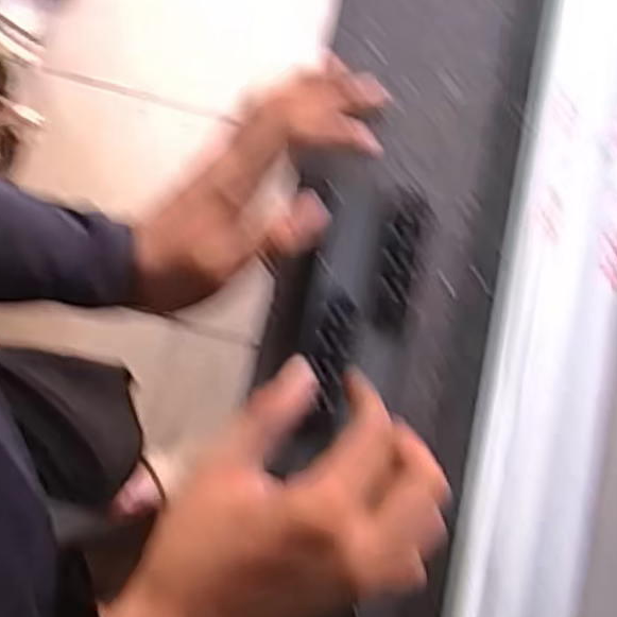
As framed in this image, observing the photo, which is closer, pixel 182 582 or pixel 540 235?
pixel 182 582

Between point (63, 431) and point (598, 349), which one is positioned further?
point (63, 431)

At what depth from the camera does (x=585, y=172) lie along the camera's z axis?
45.9cm

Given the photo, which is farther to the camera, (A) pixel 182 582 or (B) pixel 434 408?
(B) pixel 434 408

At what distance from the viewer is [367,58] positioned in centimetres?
49.2

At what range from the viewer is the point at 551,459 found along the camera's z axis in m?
0.420

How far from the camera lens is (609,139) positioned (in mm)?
461

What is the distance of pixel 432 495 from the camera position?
39.1 cm

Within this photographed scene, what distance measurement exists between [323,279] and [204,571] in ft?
0.555

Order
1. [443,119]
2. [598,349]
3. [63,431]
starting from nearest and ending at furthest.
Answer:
[598,349] < [443,119] < [63,431]

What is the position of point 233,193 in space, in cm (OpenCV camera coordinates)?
(-4.2, -6.4, 45.6)

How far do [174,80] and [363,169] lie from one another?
138.3cm

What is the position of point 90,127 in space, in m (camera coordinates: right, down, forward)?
(-0.428, -0.356, 1.621)

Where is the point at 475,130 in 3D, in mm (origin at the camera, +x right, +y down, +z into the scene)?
(101, -108, 488)

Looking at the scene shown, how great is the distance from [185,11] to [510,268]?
144.0cm

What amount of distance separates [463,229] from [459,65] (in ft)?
0.354

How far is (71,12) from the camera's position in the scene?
5.503 ft

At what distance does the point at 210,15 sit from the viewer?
5.632 feet

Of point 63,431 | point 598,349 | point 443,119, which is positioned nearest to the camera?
point 598,349

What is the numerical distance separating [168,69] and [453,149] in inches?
54.38

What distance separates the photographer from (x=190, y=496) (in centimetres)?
37.6

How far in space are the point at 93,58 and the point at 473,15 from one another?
4.525 ft

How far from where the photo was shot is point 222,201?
45.6cm
